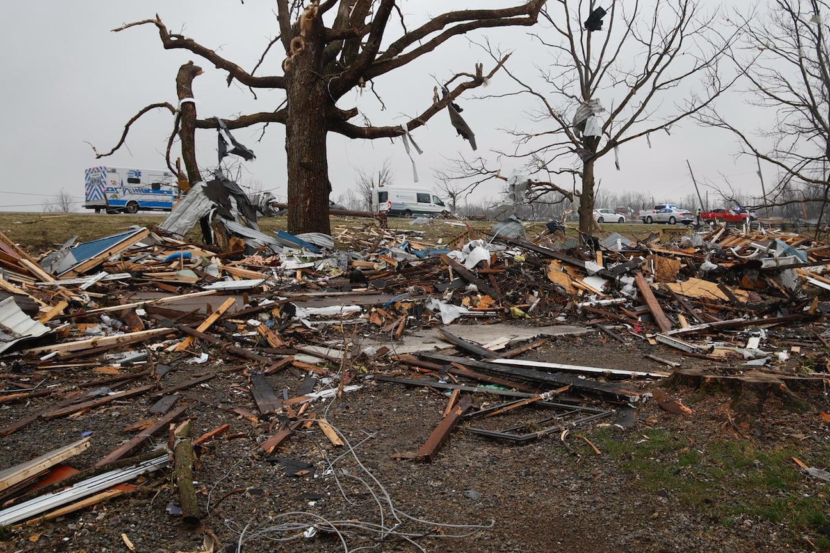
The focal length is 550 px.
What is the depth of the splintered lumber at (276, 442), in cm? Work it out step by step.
Opposite edges: (264, 453), (290, 427)
Physical size ~ 25.6 cm
Size in the image = sqrt((290 - 264)**2 + (453 - 427)**2) = 37 px
Distance from the camera = focal length * physical size / size in the image = 550 * 25.6 / 37 = 380.5 cm
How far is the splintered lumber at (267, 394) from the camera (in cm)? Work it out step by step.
Opposite edges: (257, 374), (273, 414)
Physical size ~ 36.5 cm
Size in the image = sqrt((273 - 257)**2 + (414 - 374)**2) = 43 px
Distance from the camera = focal length * physical size / size in the image = 550 * 36.5 / 43 = 466.9 cm
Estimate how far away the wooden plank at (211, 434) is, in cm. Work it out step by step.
Opposite edges: (193, 444), (229, 425)
Physical size ~ 28.5 cm
Size in the image = sqrt((229 - 193)**2 + (444 - 425)**2) = 41 px
Distance from the camera = focal length * physical size / size in the image = 550 * 28.5 / 41 = 382.3 cm
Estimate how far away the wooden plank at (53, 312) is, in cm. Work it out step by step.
Opposite edges: (40, 322), (67, 301)
Physical size ~ 39.5 cm
Size in the image = sqrt((67 - 40)**2 + (322 - 301)**2) = 34 px
Distance from the camera = focal length * physical size / size in the image = 550 * 39.5 / 34 = 639.0 cm
